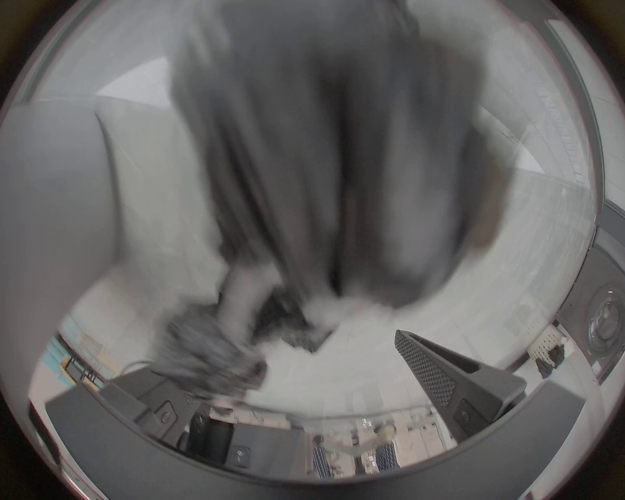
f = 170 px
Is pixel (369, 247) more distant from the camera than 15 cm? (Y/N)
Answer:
N
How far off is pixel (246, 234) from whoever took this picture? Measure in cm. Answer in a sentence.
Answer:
The depth of pixel (246, 234) is 10.1 cm.
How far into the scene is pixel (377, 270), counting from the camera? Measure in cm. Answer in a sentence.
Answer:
Pixel (377, 270) appears at a camera distance of 11.7 cm.
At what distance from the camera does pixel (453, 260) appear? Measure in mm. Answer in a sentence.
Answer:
Along the camera's viewing axis, pixel (453, 260) is 117 mm out.
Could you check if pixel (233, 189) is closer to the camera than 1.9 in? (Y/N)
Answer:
N
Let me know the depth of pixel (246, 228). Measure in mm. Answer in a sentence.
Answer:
In camera coordinates, pixel (246, 228) has a depth of 99 mm.
